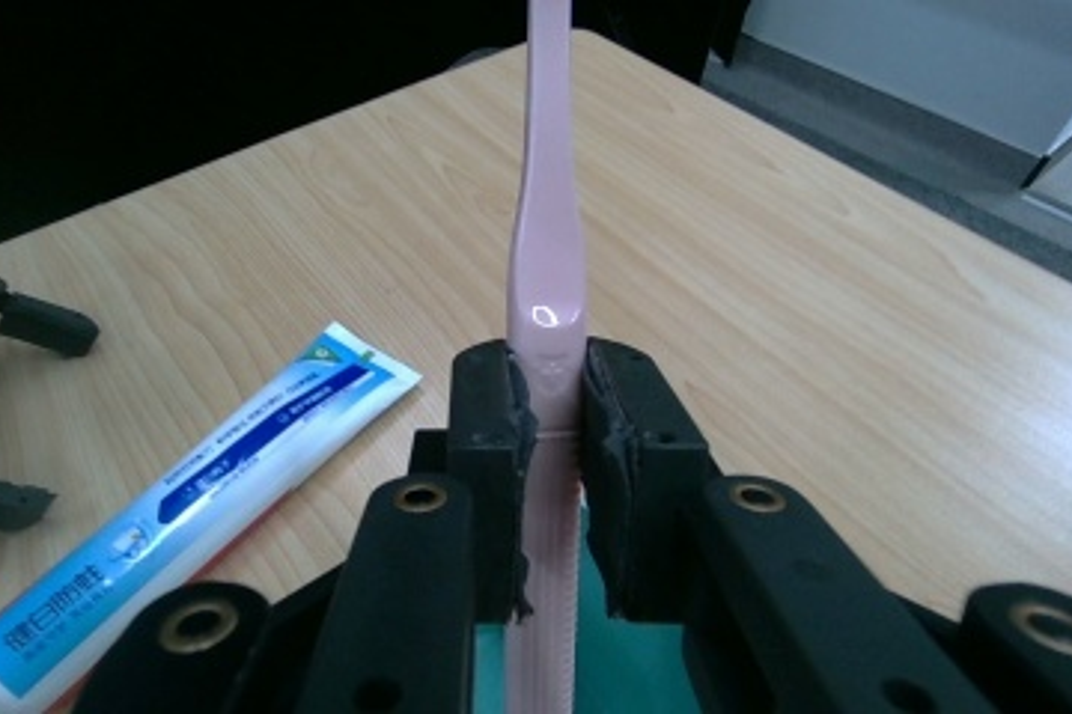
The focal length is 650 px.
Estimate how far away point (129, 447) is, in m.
0.298
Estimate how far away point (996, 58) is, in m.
1.272
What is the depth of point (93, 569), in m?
0.226
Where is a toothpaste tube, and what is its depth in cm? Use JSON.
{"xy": [34, 650], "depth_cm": 21.1}
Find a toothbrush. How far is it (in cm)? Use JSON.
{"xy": [546, 260], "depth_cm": 10.5}
